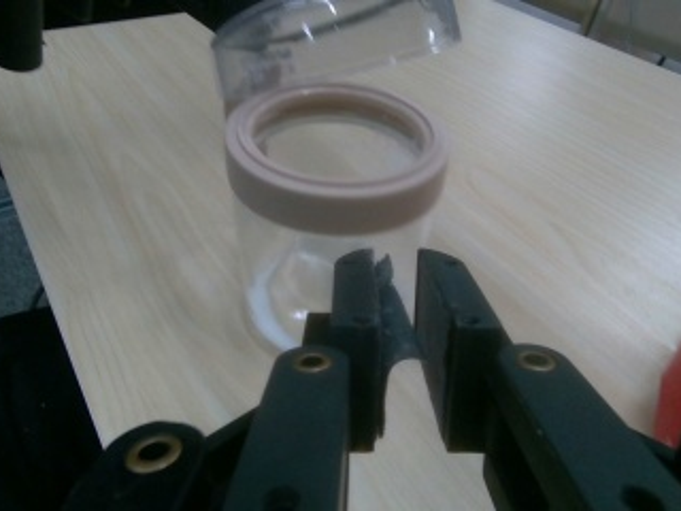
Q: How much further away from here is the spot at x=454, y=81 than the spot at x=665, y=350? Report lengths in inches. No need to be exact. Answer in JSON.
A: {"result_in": 8}
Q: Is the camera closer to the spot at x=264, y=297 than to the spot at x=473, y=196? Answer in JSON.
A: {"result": true}
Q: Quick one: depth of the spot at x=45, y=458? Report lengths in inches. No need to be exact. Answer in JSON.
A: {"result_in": 11}
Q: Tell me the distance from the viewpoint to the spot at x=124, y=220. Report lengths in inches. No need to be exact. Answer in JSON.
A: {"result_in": 10}
